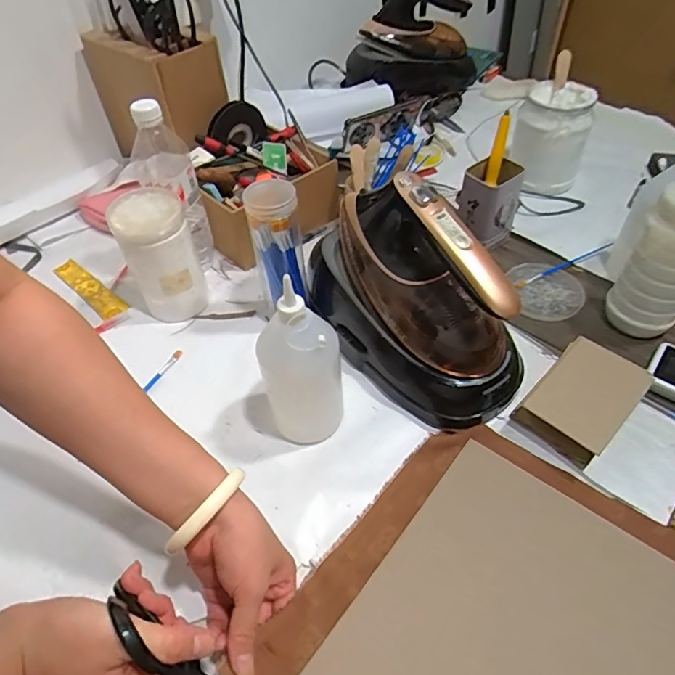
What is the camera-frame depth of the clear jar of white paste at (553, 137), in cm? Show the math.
Opposite edges: (567, 82), (540, 193)
Real size parallel to the image plane: about 18.5 cm
Size in the image = sqrt((567 - 540)^2 + (193 - 82)^2) = 114 px
Focal length: about 490 px
Distance from the camera = focal length * real size / size in the image = 490 * 18.5 / 114 = 79.5 cm
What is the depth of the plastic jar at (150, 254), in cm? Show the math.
Opposite edges: (135, 189), (184, 321)
Real size parallel to the image plane: about 18.3 cm
Size in the image = sqrt((184 - 135)^2 + (321 - 189)^2) = 141 px
Distance from the camera = focal length * real size / size in the image = 490 * 18.3 / 141 = 63.6 cm
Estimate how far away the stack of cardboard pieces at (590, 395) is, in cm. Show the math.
Opposite edges: (615, 353), (547, 444)
Real size parallel to the image plane: about 12.3 cm
Size in the image = sqrt((615 - 547)^2 + (444 - 353)^2) = 114 px
Distance from the camera = focal length * real size / size in the image = 490 * 12.3 / 114 = 52.9 cm
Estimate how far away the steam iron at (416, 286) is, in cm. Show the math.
Opposite edges: (340, 202), (507, 406)
Real size parallel to the image plane: about 29.4 cm
Size in the image = sqrt((507 - 340)^2 + (406 - 202)^2) = 264 px
Distance from the camera = focal length * real size / size in the image = 490 * 29.4 / 264 = 54.6 cm
